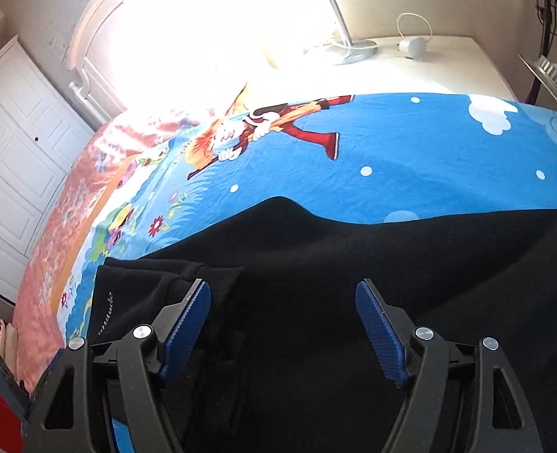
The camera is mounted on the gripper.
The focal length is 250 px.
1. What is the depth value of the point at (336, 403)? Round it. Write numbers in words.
Twelve centimetres
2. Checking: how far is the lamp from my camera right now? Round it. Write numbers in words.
Forty-six centimetres
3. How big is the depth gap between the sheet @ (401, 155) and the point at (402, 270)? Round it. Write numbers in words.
Eight centimetres
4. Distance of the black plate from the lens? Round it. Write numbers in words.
No black plate visible
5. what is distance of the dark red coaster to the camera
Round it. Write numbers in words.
Not found
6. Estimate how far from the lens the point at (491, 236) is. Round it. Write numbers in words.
Thirteen centimetres
